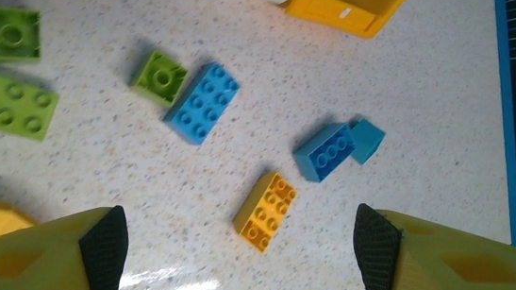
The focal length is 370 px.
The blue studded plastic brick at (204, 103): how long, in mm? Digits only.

64

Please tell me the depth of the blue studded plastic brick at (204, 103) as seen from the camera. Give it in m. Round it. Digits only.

0.29

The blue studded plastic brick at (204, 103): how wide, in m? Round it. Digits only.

0.04

